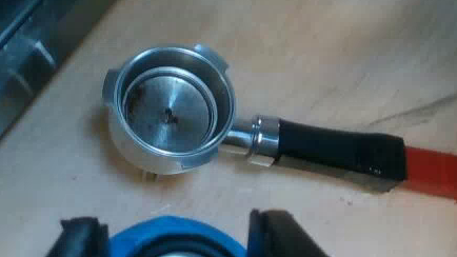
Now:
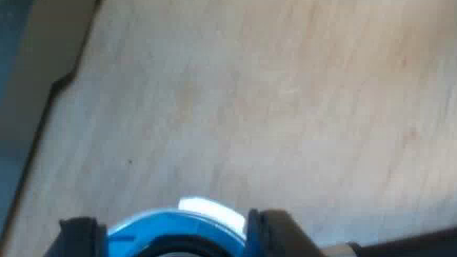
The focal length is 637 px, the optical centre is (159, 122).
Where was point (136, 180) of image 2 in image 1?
hidden
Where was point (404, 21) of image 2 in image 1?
[353, 26]
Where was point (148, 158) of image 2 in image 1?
hidden
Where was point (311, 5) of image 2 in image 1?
out of view
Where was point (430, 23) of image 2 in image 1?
[367, 33]
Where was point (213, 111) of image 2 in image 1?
[220, 37]
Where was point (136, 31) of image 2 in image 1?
out of view
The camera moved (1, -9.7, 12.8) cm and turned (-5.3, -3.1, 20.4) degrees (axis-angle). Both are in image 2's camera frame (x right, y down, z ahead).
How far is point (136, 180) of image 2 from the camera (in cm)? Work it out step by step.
Match in image 1: hidden, so can't triangulate
Depth ~ 25.2 cm
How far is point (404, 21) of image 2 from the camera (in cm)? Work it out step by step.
Match in image 1: (353, 26)
Lens distortion: small
Corrected for the turn = (353, 26) rotated by (5.3, 3.1, -20.4) degrees = (337, -107)
Shift in y = -107 - 21 = -128 px
Pixels from centre = -107 - 122 = -229 px
Depth = (focal length * move down - pixels from centre * move ahead) / shift = (637 * (-9.7) - (-229) * 12.8) / (-128) = (-6178.9 - (-2931.2)) / (-128) = -3247.7 / (-128) = 25.4 cm
